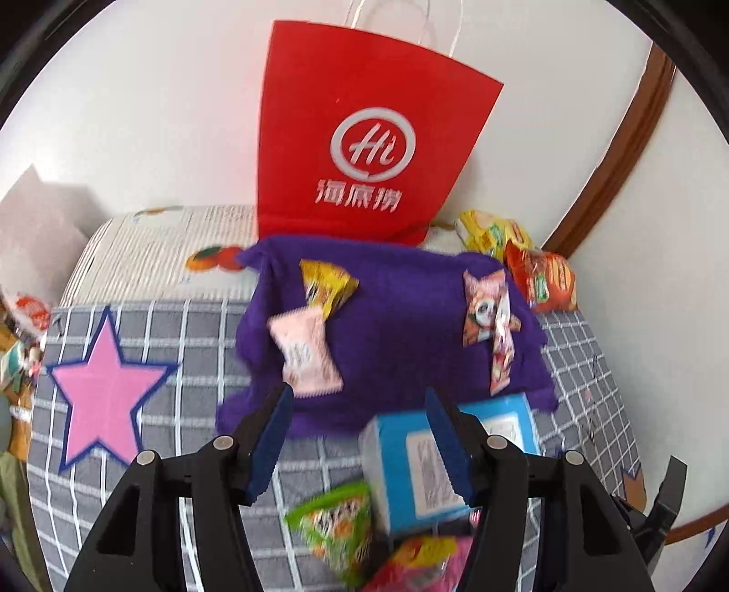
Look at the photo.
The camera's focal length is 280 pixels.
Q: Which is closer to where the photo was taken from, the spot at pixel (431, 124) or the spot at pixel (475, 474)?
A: The spot at pixel (475, 474)
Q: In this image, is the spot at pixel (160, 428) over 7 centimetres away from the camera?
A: Yes
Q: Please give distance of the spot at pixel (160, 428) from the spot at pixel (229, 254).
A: 22 centimetres
